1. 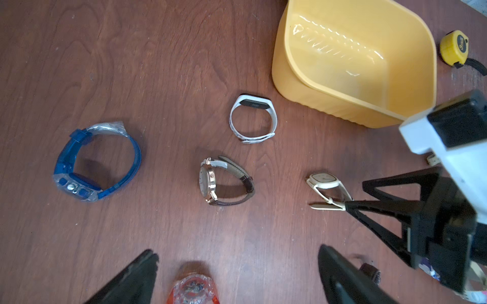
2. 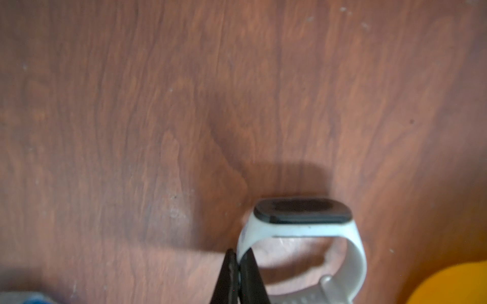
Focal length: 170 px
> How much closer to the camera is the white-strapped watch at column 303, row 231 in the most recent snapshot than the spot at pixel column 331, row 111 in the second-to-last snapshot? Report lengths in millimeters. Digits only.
174
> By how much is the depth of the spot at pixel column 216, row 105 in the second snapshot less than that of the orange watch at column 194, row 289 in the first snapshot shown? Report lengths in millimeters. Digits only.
97
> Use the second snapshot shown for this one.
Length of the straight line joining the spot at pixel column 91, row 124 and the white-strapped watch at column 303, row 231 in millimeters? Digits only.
114
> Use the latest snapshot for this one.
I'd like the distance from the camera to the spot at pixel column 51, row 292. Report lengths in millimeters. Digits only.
104
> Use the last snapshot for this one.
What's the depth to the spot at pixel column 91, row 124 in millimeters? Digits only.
85
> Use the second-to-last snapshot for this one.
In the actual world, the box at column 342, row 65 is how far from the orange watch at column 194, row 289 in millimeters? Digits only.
376
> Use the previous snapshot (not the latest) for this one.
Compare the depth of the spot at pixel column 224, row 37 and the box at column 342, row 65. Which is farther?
box at column 342, row 65
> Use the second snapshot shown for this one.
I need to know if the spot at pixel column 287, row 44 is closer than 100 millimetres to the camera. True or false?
true
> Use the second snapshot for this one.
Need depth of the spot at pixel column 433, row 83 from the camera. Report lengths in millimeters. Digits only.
85
